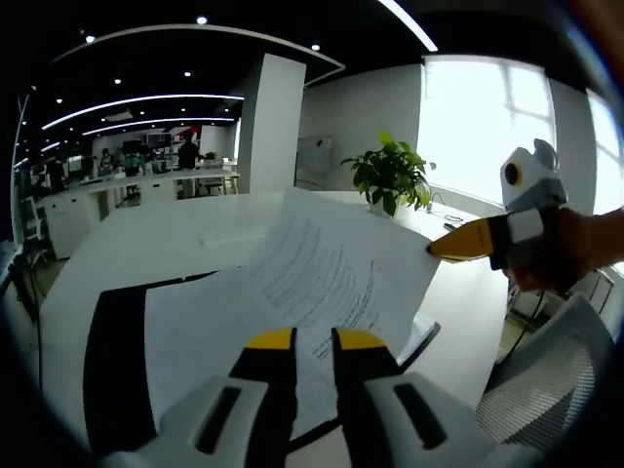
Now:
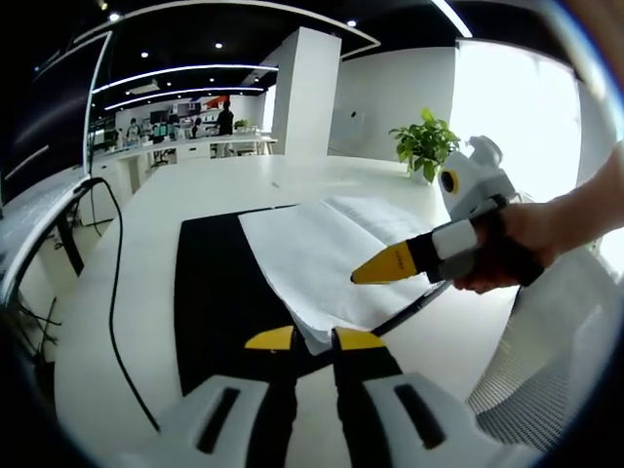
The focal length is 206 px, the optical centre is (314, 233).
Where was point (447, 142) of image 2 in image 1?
[409, 167]
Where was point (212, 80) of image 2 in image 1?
[183, 110]
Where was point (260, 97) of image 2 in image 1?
[231, 128]
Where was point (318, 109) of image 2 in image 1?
[282, 140]
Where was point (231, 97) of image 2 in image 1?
[203, 127]
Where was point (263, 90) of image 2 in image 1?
[234, 120]
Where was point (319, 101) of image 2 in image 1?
[283, 132]
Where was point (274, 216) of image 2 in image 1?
[178, 292]
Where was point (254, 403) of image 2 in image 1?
on the gripper
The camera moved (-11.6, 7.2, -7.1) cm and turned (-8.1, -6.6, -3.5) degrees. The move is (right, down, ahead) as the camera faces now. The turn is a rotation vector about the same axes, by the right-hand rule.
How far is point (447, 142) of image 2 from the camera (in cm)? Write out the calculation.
Match in image 1: (409, 167)
Lens distortion: too large to triangulate
Depth by eye ≈ 72.9 cm
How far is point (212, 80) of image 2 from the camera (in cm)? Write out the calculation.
Match in image 1: (183, 110)
Lens distortion: too large to triangulate
Depth by eye ≈ 444.6 cm
